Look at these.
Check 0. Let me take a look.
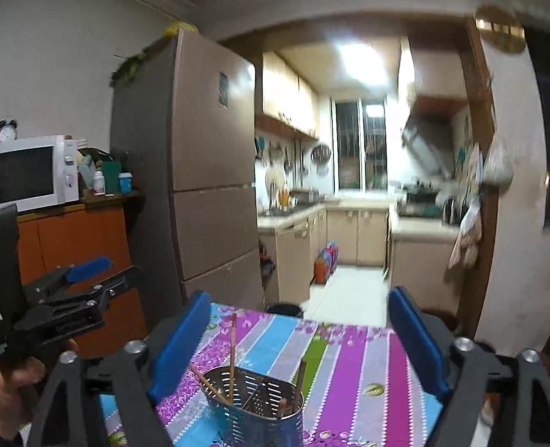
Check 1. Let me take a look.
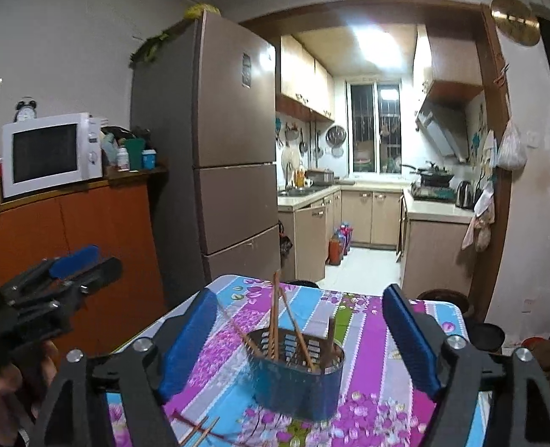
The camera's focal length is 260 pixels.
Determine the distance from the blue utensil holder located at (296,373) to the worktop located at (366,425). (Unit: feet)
roughly 0.5ft
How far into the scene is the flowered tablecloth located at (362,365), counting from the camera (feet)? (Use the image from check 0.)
roughly 1.6ft
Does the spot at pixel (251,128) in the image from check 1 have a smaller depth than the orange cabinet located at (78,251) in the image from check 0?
no
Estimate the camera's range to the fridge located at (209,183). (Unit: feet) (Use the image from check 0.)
roughly 3.5ft
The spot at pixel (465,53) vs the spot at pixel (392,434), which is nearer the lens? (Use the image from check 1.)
the spot at pixel (392,434)
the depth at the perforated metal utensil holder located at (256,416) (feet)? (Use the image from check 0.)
roughly 0.8ft
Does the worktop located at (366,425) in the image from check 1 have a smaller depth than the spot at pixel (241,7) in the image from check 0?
yes
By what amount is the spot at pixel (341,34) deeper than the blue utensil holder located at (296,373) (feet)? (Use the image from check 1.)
roughly 5.3ft
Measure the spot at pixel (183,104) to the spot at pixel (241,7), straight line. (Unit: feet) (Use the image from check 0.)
roughly 3.8ft
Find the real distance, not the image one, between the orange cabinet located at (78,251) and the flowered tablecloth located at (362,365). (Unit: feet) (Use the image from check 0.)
roughly 3.3ft
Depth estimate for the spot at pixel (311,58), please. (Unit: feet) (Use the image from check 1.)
roughly 7.8ft
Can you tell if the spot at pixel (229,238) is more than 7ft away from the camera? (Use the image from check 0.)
no
